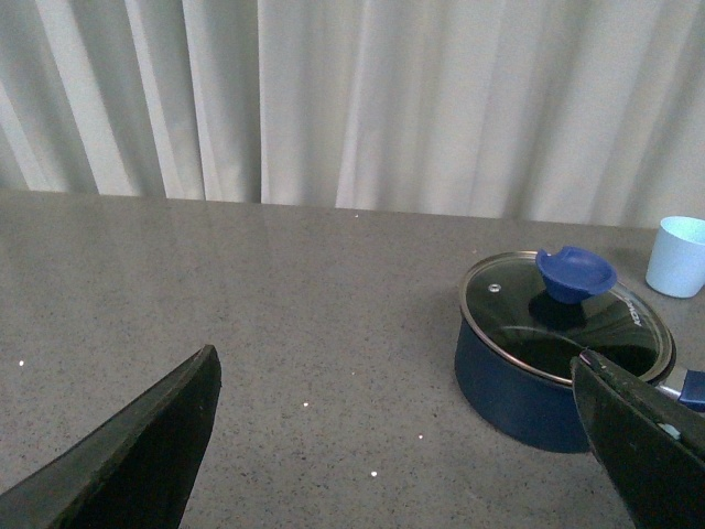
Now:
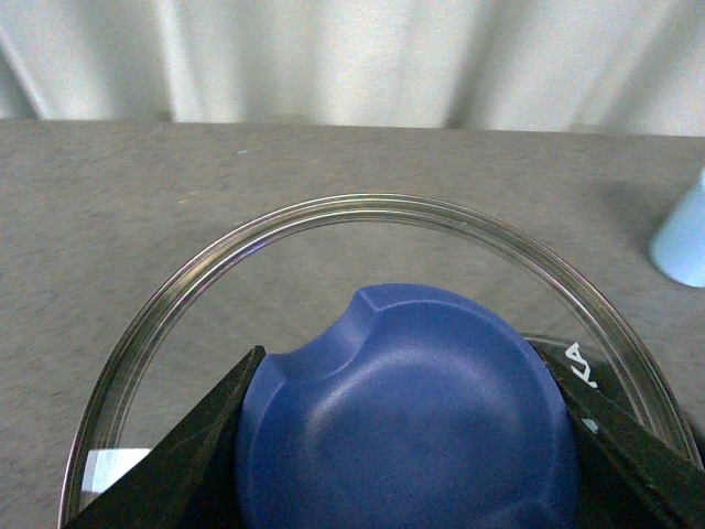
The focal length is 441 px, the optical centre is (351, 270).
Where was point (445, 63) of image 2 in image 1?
[501, 175]
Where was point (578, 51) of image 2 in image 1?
[584, 169]
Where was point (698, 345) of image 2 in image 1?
[679, 326]
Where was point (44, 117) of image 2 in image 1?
[262, 202]
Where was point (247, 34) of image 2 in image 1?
[386, 158]
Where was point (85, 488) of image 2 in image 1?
moved
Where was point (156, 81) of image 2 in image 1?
[330, 183]
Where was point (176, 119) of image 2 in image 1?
[336, 205]
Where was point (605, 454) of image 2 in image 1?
on the gripper
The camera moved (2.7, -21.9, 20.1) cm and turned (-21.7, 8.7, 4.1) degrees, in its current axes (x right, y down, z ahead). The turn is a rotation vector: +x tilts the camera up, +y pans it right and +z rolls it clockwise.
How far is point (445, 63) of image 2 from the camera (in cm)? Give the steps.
Same point in image 1: (501, 175)
Lens distortion: small
Corrected for the turn = (501, 175) rotated by (21.7, -8.7, -4.1) degrees = (434, -27)
Disparity in y = -27 - 63 = -90 px
Pixels from centre = -27 - 270 = -297 px
Depth = (focal length * move down - pixels from centre * move ahead) / disparity = (441 * (-21.9) - (-297) * 20.1) / (-90) = (-9657.9 - (-5969.7)) / (-90) = -3688.2 / (-90) = 41.0 cm
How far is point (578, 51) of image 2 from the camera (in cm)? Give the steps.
Same point in image 1: (584, 169)
Lens distortion: small
Corrected for the turn = (584, 169) rotated by (21.7, -8.7, -4.1) degrees = (522, -36)
Disparity in y = -36 - 51 = -87 px
Pixels from centre = -36 - 270 = -306 px
Depth = (focal length * move down - pixels from centre * move ahead) / disparity = (441 * (-21.9) - (-306) * 20.1) / (-87) = (-9657.9 - (-6150.6)) / (-87) = -3507.3 / (-87) = 40.3 cm
